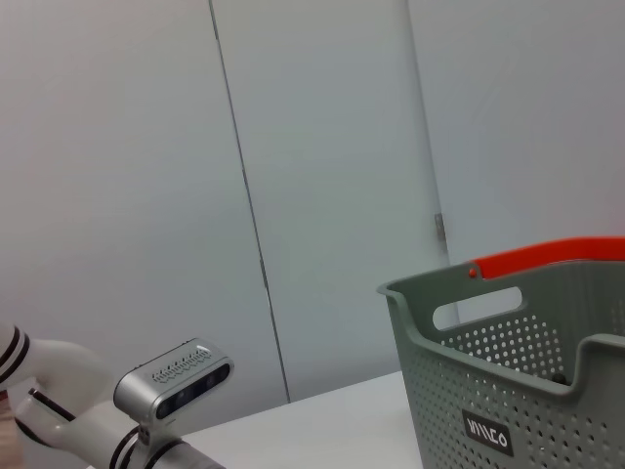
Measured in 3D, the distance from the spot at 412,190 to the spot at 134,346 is 51.3 centimetres.
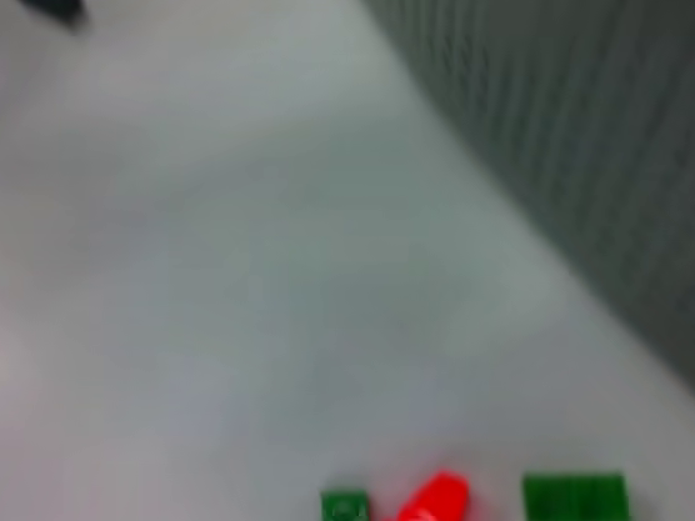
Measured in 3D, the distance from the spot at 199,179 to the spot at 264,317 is 7.6 centimetres.
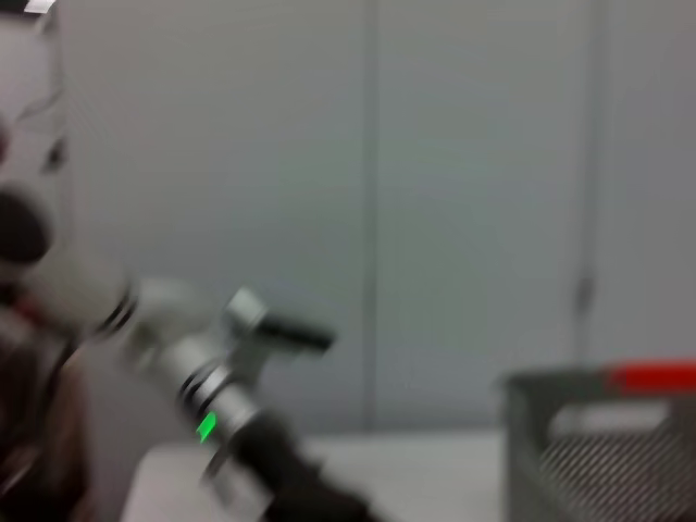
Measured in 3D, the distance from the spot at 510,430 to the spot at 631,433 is 16.3 centimetres.
